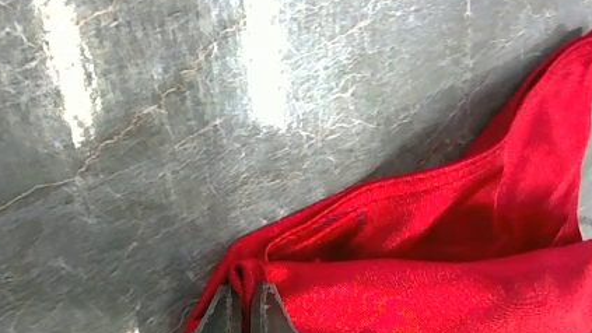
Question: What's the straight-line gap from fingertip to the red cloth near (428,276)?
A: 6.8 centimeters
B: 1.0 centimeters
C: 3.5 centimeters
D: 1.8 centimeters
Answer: A

